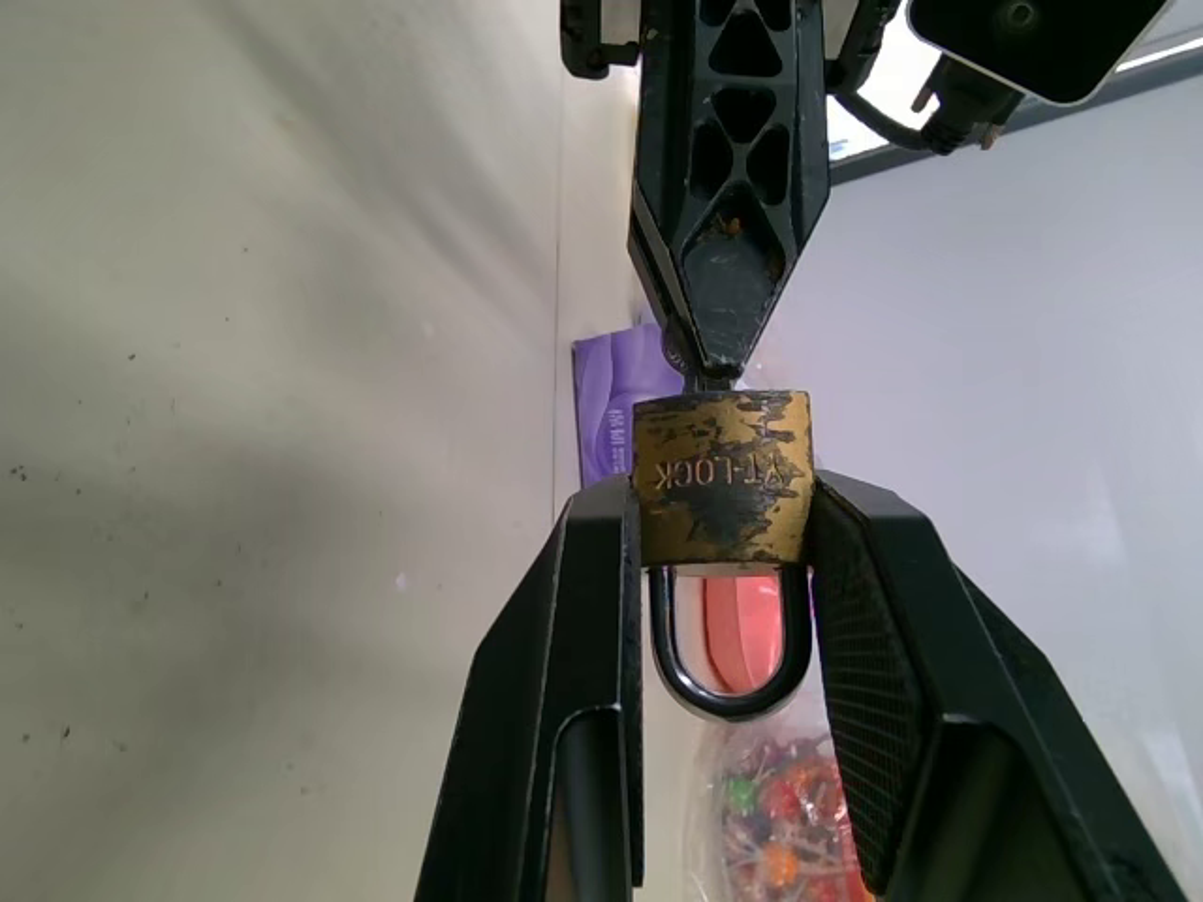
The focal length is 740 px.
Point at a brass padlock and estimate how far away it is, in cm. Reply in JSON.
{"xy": [724, 480], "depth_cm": 9.5}
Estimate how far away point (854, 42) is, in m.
0.14
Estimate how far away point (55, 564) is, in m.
0.11
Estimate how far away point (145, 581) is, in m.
0.13
